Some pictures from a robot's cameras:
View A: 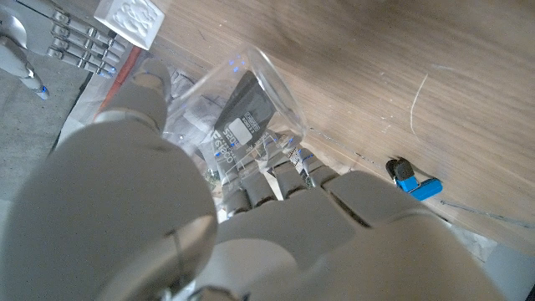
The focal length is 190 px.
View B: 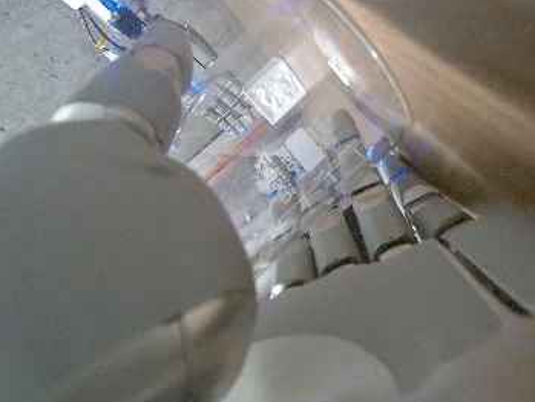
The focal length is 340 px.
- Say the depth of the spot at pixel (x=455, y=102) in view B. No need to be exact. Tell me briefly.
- Roughly 3 inches from the viewpoint.
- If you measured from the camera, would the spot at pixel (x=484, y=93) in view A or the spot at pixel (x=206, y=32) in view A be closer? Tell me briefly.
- The spot at pixel (x=484, y=93) in view A is closer to the camera.
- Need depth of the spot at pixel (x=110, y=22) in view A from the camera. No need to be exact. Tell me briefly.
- The spot at pixel (x=110, y=22) in view A sits about 9 inches away.
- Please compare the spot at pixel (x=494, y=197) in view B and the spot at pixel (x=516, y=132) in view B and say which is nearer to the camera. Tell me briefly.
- It's the spot at pixel (x=516, y=132) in view B.
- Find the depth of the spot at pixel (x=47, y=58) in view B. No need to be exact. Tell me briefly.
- I'd say 36 inches.
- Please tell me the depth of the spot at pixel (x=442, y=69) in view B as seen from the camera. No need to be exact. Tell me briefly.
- Depth: 3 inches.
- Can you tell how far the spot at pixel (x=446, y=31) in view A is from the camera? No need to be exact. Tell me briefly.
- Close to 3 inches.
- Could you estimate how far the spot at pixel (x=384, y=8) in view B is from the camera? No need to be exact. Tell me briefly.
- It's 3 inches away.
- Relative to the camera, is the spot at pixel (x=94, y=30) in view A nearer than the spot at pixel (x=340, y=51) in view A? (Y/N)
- N.
